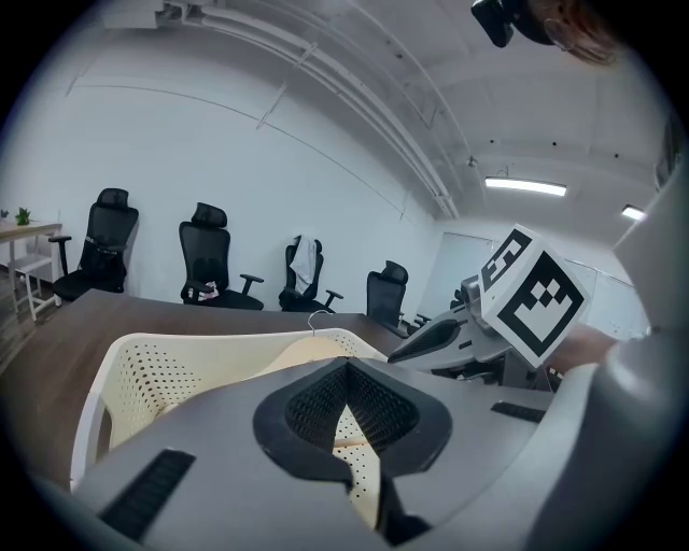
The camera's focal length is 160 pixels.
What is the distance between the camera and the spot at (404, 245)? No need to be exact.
~2.9 metres
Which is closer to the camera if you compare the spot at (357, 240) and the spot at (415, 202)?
the spot at (357, 240)
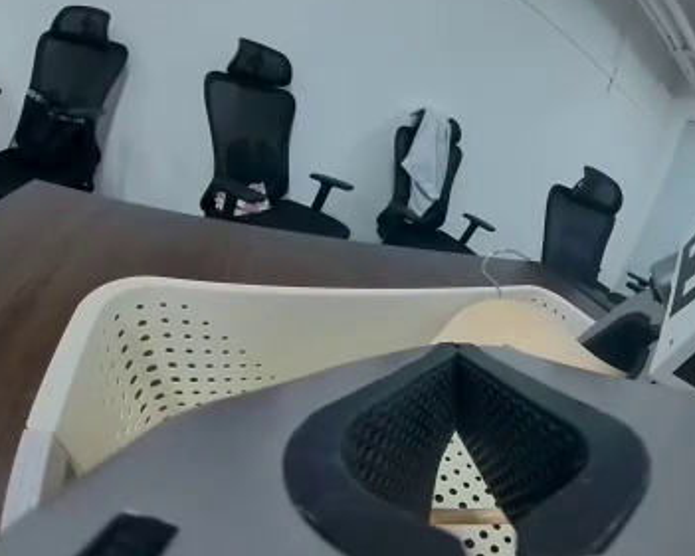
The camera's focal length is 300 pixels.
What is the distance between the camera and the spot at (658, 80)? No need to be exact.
~1.5 metres
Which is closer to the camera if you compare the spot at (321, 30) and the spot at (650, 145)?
the spot at (321, 30)
